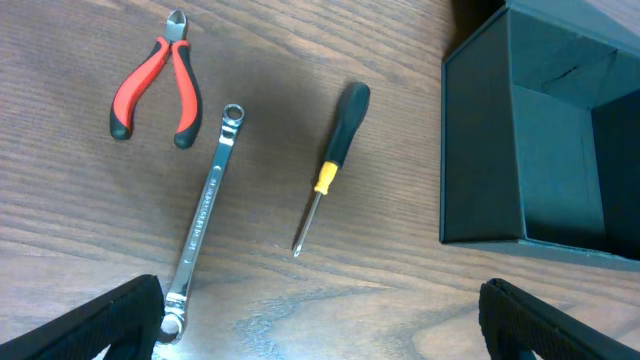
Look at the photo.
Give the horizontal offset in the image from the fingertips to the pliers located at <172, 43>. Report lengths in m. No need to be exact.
0.11 left
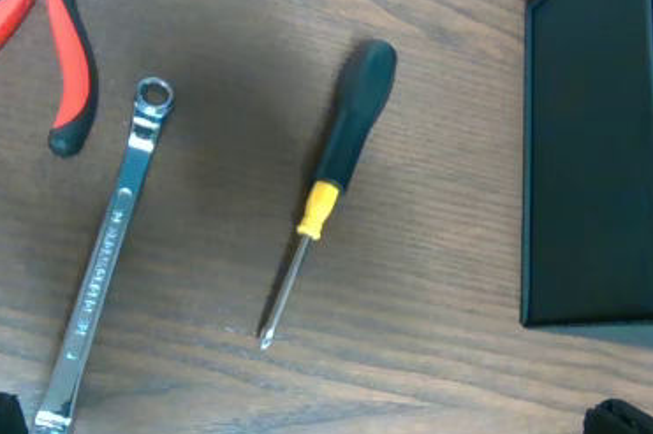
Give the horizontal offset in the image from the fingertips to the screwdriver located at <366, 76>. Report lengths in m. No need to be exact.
0.03 right
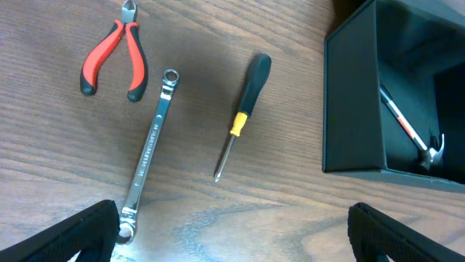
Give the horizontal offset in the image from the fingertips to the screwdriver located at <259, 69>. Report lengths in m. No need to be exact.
0.03 right
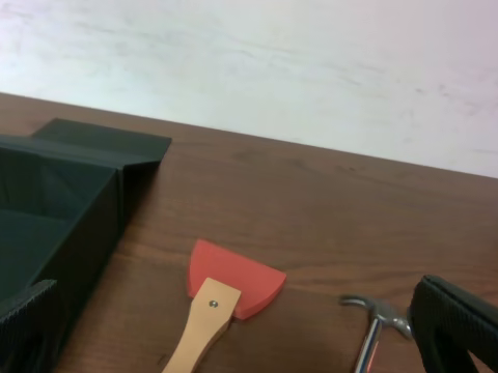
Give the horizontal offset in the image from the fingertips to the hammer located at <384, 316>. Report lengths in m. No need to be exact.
0.15 right
